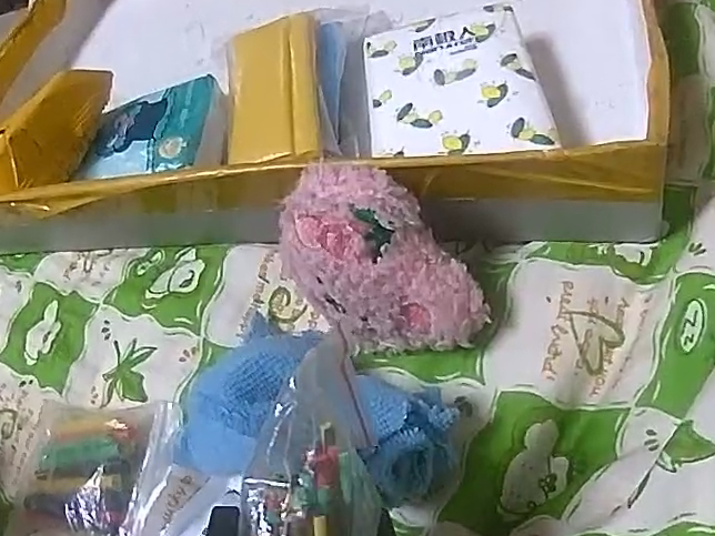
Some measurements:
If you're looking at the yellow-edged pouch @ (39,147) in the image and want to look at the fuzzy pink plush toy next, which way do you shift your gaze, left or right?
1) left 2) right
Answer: 2) right
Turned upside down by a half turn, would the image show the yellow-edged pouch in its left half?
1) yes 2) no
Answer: 2) no
